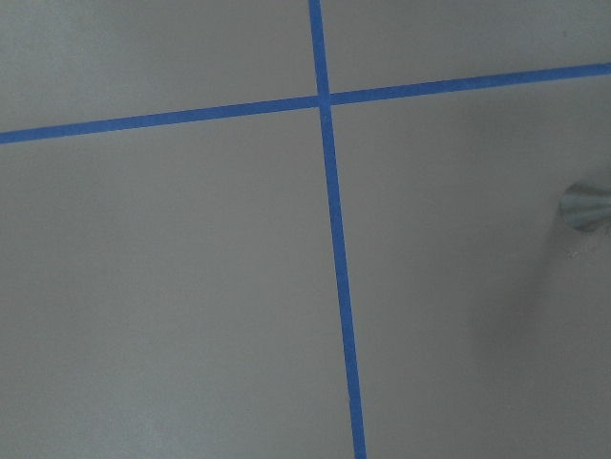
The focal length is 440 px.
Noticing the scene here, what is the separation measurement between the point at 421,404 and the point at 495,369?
69mm

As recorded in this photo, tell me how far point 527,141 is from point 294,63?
207 millimetres

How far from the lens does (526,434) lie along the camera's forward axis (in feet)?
1.235

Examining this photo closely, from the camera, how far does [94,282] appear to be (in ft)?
1.285

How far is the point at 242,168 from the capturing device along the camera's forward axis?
0.384 metres

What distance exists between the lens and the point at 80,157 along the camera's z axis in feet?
1.280

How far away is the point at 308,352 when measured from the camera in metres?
0.384

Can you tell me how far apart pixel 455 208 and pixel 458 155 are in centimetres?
4.5

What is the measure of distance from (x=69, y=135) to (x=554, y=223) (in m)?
0.424

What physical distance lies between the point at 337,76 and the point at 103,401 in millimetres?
350

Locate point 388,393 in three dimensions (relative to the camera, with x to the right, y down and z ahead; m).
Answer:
(0.070, 0.139, 0.381)

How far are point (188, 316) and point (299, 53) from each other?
0.247 metres

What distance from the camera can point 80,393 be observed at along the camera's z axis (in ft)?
1.292

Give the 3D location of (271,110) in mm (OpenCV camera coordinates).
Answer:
(-30, -104, 381)

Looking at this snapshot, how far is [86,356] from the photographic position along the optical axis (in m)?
0.393

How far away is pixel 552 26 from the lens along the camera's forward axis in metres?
0.370

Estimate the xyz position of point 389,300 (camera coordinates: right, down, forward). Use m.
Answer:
(0.072, 0.059, 0.380)

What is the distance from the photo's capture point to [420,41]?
375 mm
